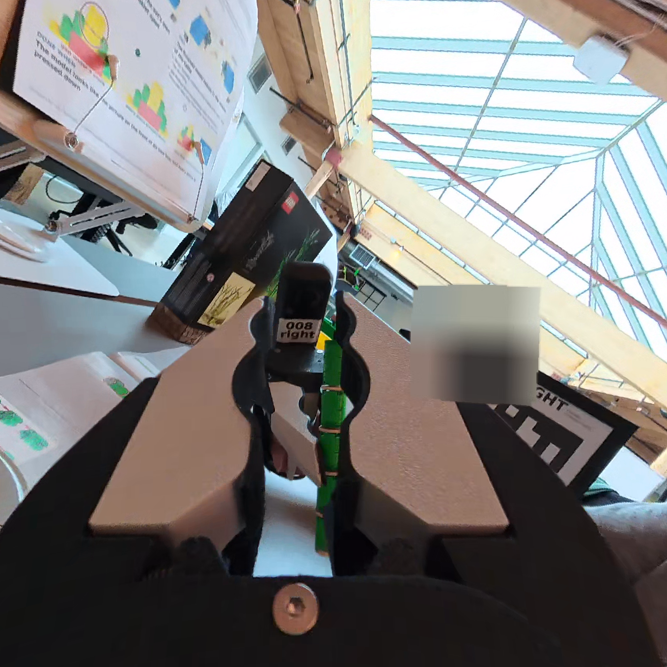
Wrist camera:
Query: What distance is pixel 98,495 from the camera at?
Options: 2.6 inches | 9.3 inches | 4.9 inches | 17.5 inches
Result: 2.6 inches
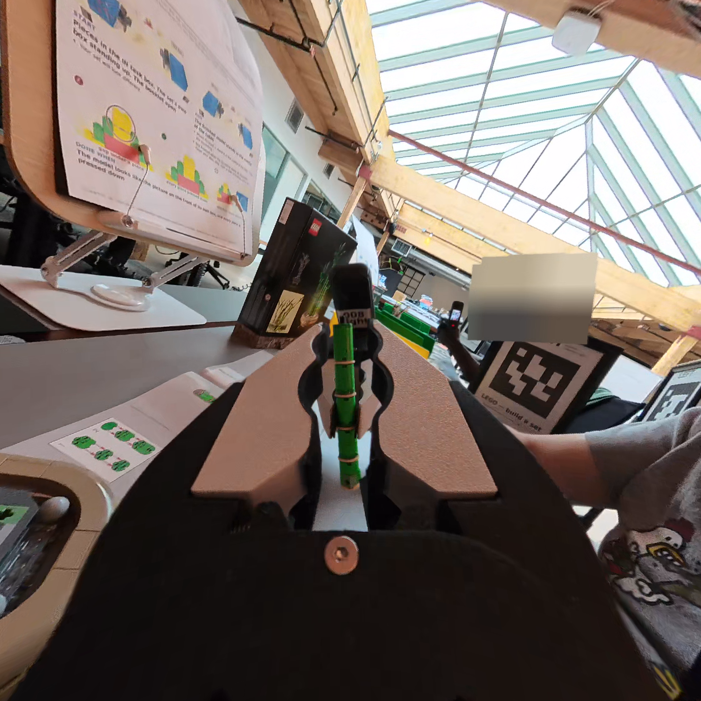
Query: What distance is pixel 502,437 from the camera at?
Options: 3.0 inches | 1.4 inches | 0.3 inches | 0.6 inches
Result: 3.0 inches
